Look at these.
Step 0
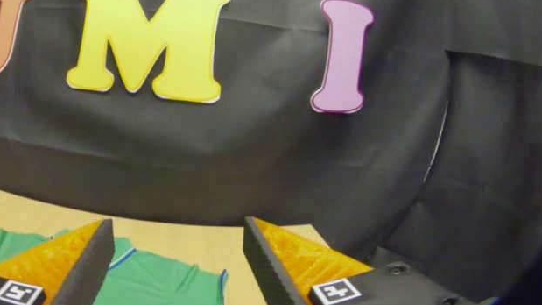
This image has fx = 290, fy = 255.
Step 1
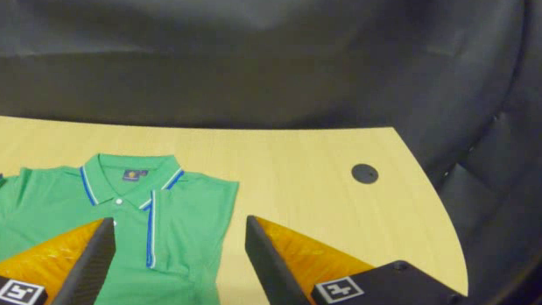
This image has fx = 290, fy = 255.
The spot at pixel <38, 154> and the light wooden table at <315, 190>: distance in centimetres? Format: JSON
{"value_cm": 52.5}
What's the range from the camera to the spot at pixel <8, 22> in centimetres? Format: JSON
{"value_cm": 31.2}
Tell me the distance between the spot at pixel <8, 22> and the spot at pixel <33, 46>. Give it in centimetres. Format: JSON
{"value_cm": 8.8}
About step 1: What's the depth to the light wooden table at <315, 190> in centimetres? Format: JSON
{"value_cm": 47.5}
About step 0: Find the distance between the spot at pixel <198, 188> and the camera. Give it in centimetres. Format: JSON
{"value_cm": 66.2}
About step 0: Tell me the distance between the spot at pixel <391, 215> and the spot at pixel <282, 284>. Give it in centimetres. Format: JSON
{"value_cm": 91.2}
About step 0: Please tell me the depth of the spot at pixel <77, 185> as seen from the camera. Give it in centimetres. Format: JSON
{"value_cm": 56.6}
